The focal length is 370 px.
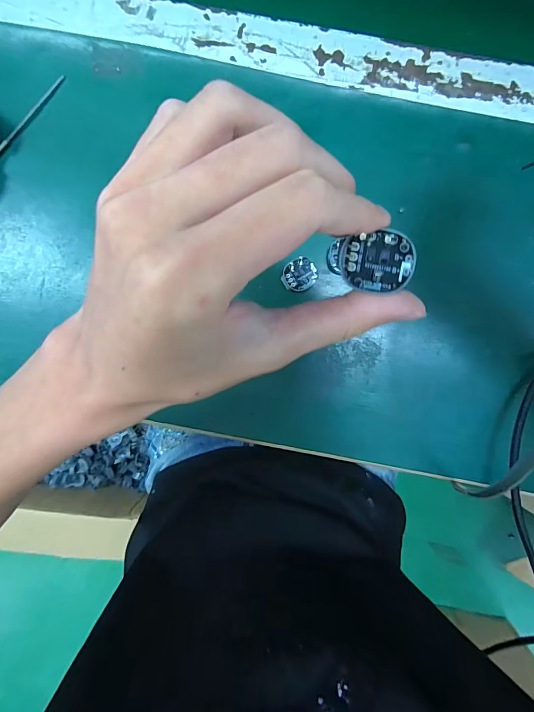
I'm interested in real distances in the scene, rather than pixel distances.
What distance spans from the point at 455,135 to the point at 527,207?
0.082 m

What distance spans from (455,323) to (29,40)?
1.361 ft

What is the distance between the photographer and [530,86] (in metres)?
0.255

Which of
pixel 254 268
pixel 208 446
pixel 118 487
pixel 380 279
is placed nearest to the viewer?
pixel 254 268

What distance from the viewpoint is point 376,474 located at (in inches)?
19.43

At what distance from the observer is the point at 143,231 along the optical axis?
0.312 feet

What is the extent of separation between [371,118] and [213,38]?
0.487 feet

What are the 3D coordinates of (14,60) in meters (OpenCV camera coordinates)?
(-0.204, -0.243, 0.283)

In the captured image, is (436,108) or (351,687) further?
(436,108)

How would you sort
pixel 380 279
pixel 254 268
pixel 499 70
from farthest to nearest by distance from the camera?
pixel 499 70 > pixel 380 279 > pixel 254 268

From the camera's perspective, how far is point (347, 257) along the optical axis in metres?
0.135

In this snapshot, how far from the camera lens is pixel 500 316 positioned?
0.273m

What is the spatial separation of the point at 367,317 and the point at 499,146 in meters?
0.252

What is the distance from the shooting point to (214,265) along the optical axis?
0.300ft

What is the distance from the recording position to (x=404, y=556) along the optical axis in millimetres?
1132

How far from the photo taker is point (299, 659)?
24.1 centimetres

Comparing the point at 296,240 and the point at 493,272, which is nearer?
the point at 296,240

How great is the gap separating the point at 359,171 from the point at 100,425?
25.5cm

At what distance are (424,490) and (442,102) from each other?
3.638 ft

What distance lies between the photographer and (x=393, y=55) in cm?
26.2

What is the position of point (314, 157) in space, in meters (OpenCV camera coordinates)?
(0.015, -0.061, 0.103)

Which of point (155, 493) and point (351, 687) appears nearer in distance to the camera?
point (351, 687)

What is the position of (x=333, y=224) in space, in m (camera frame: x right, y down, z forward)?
(0.020, -0.039, 0.101)
